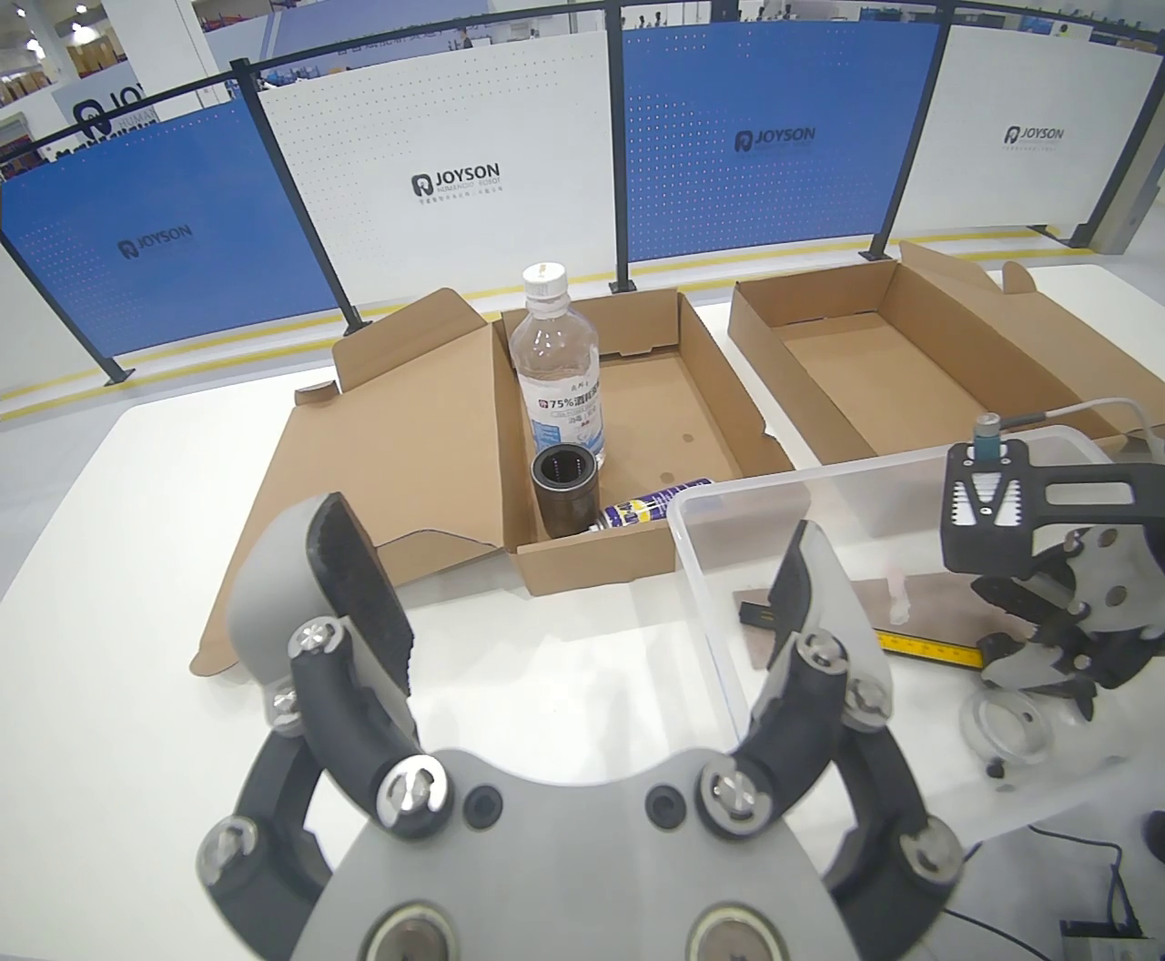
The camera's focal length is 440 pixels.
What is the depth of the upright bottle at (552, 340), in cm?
32.4
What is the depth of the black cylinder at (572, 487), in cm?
33.0
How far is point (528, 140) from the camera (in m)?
1.856
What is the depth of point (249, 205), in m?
1.888
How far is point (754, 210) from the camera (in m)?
2.171
